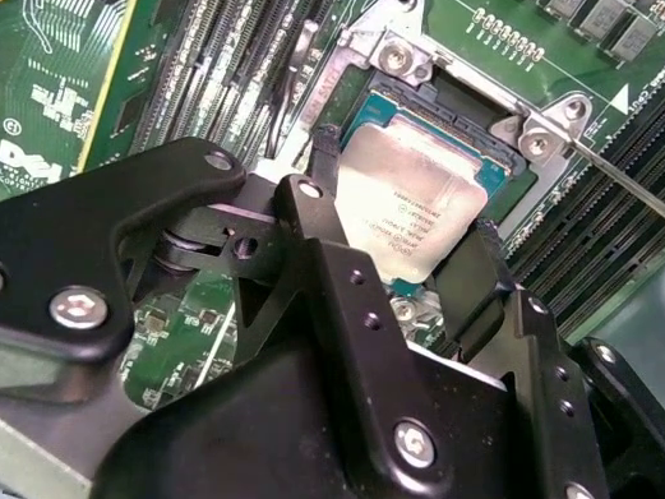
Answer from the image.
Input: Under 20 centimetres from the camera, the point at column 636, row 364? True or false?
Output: true
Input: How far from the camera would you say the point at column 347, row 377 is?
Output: 6.8 centimetres
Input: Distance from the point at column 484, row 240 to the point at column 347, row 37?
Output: 6.5 centimetres
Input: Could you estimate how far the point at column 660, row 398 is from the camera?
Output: 14.8 centimetres
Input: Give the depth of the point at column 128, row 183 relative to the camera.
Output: 8.7 centimetres
